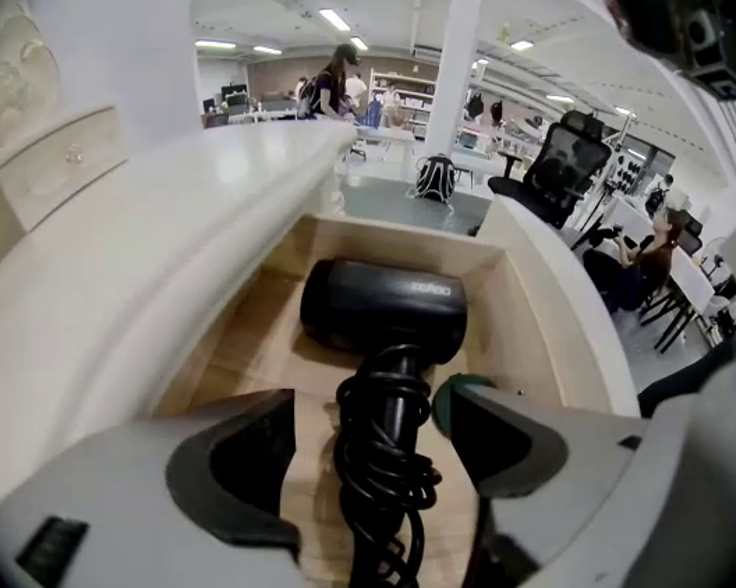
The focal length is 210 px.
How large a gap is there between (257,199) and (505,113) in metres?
2.934

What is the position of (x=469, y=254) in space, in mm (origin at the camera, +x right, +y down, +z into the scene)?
(97, -38, 187)

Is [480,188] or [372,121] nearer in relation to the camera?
[372,121]

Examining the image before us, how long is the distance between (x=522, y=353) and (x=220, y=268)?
0.623 ft

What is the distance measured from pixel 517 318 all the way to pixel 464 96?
2.315 meters

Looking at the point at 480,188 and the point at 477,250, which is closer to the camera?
the point at 477,250

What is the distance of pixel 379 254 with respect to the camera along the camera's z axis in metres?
0.201

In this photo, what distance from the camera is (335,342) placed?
16.4 cm

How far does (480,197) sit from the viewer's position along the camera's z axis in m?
2.153

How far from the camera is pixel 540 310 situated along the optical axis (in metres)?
0.126

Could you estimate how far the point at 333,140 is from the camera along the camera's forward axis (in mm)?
177

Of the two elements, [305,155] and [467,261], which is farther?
[467,261]

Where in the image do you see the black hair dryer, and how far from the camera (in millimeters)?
(384, 310), 148 millimeters

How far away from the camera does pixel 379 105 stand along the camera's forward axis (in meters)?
1.757

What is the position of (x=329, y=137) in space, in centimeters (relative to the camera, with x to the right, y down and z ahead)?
(-3.9, -15.6, 17.6)

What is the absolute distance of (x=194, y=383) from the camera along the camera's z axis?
14.9 centimetres

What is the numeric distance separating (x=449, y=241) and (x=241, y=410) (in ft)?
0.636

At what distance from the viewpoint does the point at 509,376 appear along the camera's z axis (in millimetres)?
142
